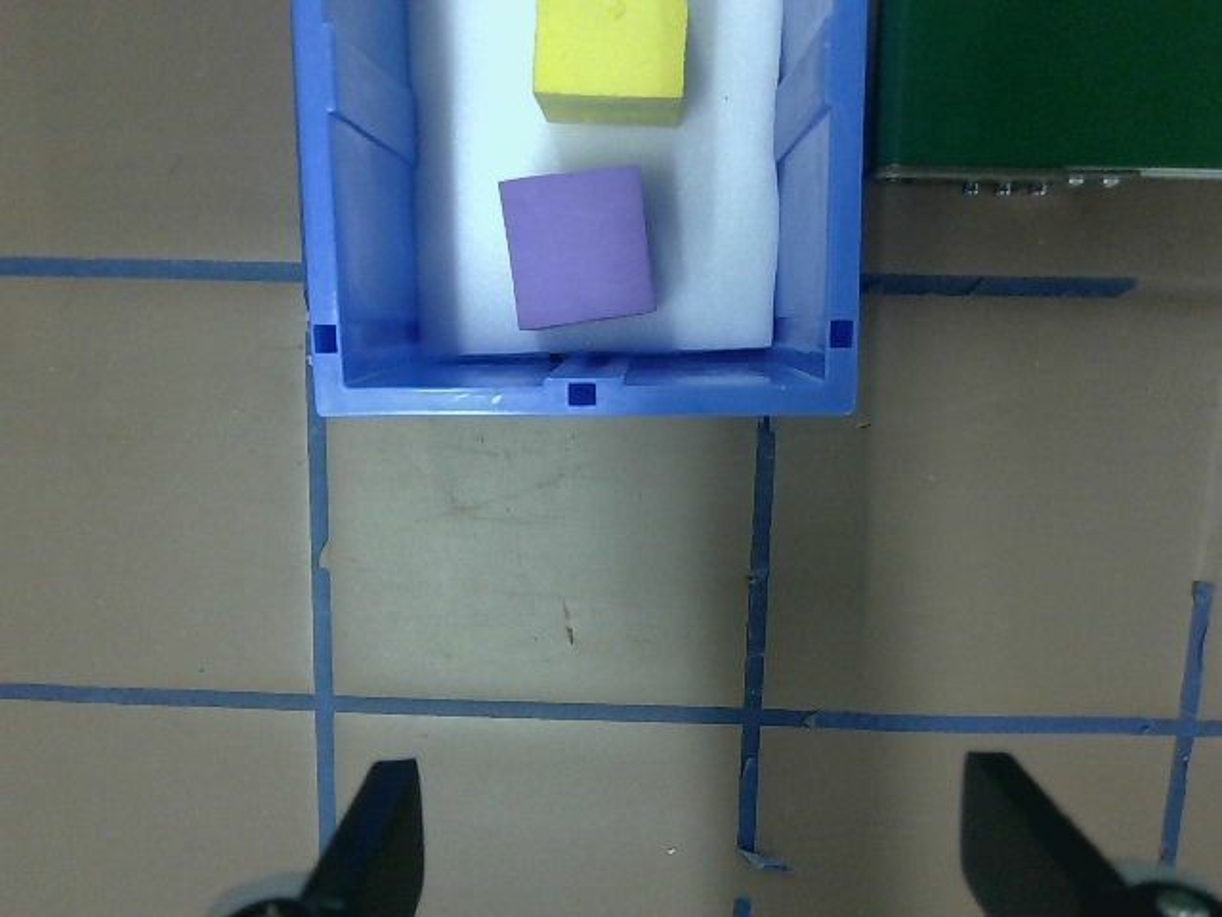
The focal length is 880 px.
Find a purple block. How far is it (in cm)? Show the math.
Position in the image: (575, 245)
Opposite edges: (569, 173), (586, 321)
Size in pixels = √((586 - 569)² + (321 - 173)²) = 149 px
Physical size ≈ 6.0 cm
Depth = focal length × physical size / size in pixels = 880 × 6.0 / 149 = 35.4 cm
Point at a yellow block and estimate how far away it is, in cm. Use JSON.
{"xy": [611, 60], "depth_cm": 35.0}
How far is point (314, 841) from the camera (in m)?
0.510
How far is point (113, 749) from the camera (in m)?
0.504
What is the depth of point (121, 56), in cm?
44.3
